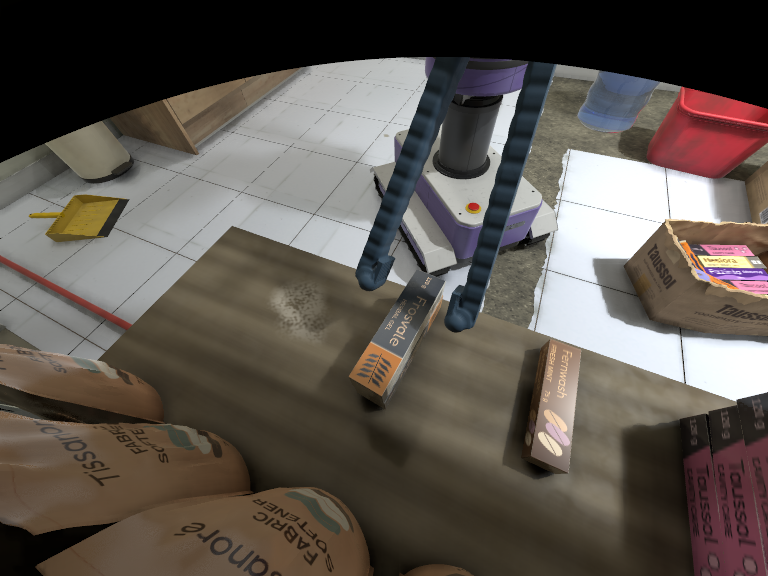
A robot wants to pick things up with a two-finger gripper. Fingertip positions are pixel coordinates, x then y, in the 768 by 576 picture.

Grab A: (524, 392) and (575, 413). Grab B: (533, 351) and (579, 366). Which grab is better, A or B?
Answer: A

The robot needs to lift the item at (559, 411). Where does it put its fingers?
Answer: [[519, 379], [580, 427]]

